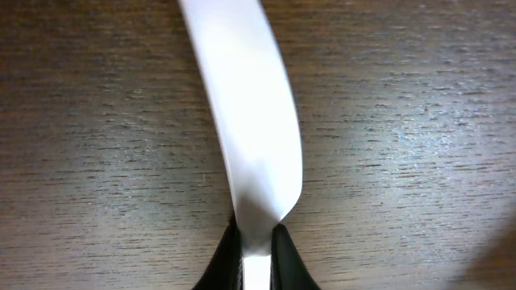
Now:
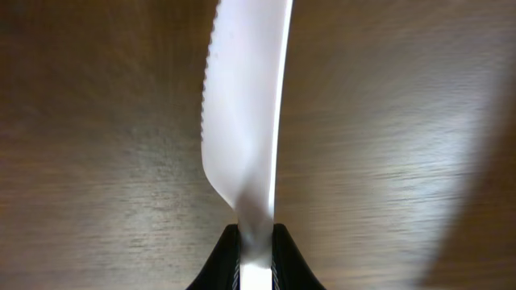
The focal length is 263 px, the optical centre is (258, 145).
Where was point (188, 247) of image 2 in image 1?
[201, 249]
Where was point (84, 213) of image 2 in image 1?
[59, 209]
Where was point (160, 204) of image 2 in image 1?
[170, 198]
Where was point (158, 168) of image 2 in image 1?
[171, 152]
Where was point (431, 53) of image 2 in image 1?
out of view
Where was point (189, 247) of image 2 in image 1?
[202, 249]
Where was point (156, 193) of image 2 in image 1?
[164, 185]
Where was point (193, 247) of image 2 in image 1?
[207, 249]
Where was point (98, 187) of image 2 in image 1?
[80, 176]
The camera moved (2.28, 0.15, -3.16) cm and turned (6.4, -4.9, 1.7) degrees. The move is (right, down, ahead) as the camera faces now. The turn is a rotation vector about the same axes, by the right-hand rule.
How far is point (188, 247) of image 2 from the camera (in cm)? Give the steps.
In image 1: (201, 249)
Lens distortion: small
With the camera's turn undone = (201, 249) rotated by (-6.4, 4.9, -1.7) degrees = (225, 284)
Parallax in x = 225 - 188 = 37 px
Pixels from centre = 225 - 258 = -33 px
Depth = (focal length * move right - pixels from centre * move ahead) / parallax = (263 * 2.28 - (-33) * (-3.16)) / 37 = (599.64 - 104.28) / 37 = 495.36 / 37 = 13.4 cm
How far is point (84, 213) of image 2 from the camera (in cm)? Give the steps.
In image 1: (59, 209)
Lens distortion: small
With the camera's turn undone = (59, 209) rotated by (-6.4, 4.9, -1.7) degrees = (89, 242)
Parallax in y = 242 - 213 = 29 px
Pixels from centre = 242 - 145 = 97 px
Depth = (focal length * move down - pixels from centre * move ahead) / parallax = (263 * 0.15 - 97 * (-3.16)) / 29 = (39.45 - (-306.52)) / 29 = 345.97 / 29 = 11.9 cm
